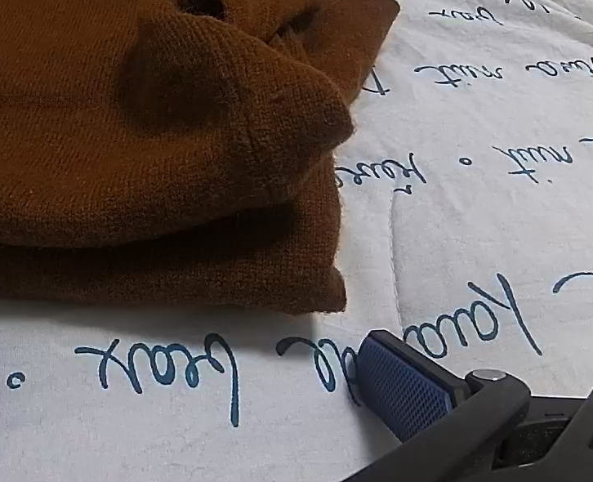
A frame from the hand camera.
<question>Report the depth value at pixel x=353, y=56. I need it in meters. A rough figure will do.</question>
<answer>Estimated at 0.22 meters.</answer>
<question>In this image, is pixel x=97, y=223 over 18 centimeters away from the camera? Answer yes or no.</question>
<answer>No</answer>
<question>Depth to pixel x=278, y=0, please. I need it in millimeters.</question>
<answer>205 millimeters from the camera.</answer>
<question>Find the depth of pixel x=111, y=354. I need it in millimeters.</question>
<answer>About 135 millimeters.</answer>
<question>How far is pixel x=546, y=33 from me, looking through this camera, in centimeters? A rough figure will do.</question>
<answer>The depth is 29 centimeters.</answer>
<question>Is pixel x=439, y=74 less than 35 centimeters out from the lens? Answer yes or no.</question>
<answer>Yes</answer>
